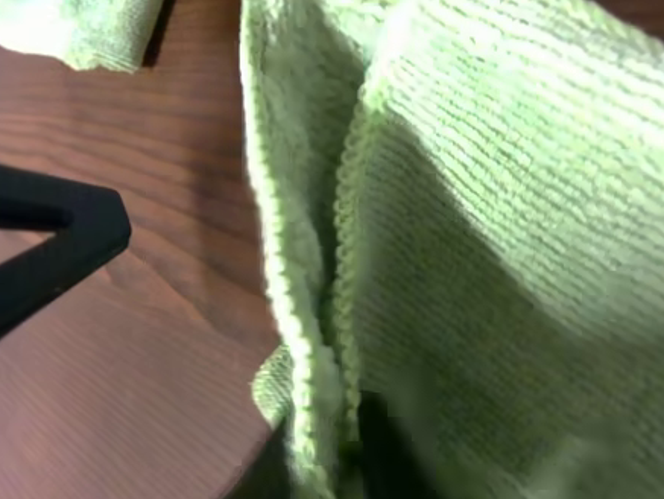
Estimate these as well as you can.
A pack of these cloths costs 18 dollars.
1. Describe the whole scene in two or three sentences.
A pale green, ribbed cloth with a looped edge lies folded on a brown wood-grain surface, filling much of the view. Another piece of pale green fabric is at the top left. A black, angular part, likely the gripper's, reaches in from the left, and the bottom of the picture is blurry.
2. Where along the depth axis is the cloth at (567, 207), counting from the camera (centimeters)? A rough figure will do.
Maybe 11 centimetres.
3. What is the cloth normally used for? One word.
Wiping
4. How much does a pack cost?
18 dollars
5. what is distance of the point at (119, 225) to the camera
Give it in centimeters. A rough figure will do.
Estimated at 13 centimetres.
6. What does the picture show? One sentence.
A close-up of folded, pale green cloth on a brown wood-grain surface, with a black angular part at the left.
